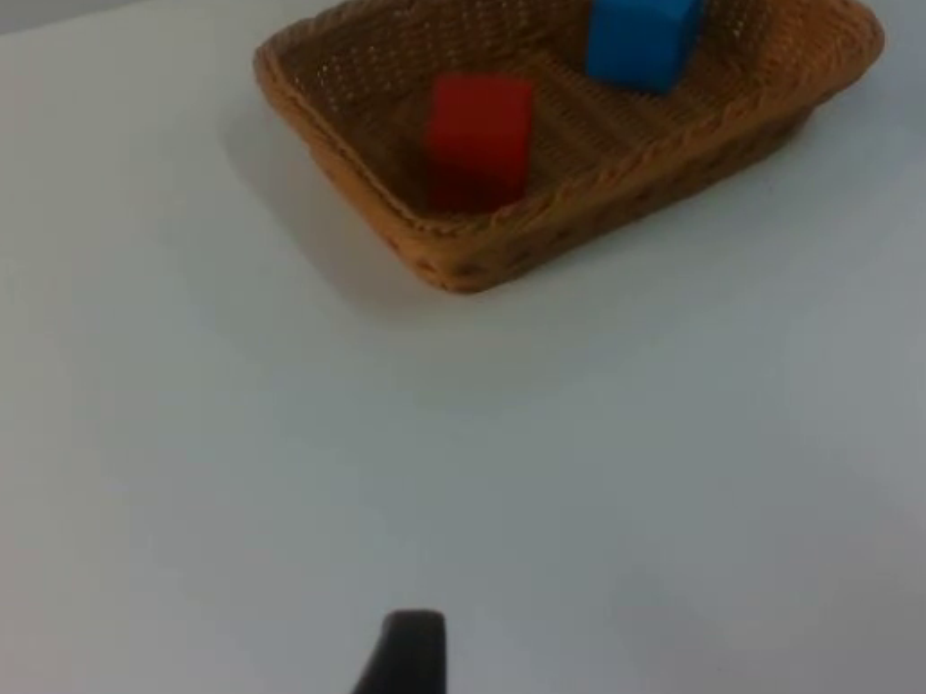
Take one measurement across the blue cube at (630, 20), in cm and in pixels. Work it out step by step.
Physical span ≈ 6.1 cm
Edge pixels: (593, 13), (697, 33)
Span in pixels = √((697 − 593)² + (33 − 13)²) = 106 px
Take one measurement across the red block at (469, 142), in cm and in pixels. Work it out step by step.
Physical span ≈ 4.8 cm
Edge pixels: (427, 141), (528, 145)
Span in pixels = √((528 − 427)² + (145 − 141)²) = 101 px
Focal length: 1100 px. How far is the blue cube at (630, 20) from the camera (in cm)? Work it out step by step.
Distance from the camera = focal length × physical span / span in pixels = 1100 × 6.1 / 106 = 63.3 cm
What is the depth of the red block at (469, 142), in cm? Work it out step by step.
Distance from the camera = focal length × physical span / span in pixels = 1100 × 4.8 / 101 = 52.3 cm
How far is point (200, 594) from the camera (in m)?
0.44
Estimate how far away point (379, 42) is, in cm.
60.1
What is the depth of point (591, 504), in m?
0.46
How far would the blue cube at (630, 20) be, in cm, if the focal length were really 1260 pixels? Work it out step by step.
Distance from the camera = focal length × physical span / span in pixels = 1260 × 6.1 / 106 = 72.5 cm
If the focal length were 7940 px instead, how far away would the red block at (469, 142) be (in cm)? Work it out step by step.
Distance from the camera = focal length × physical span / span in pixels = 7940 × 4.8 / 101 = 377.3 cm
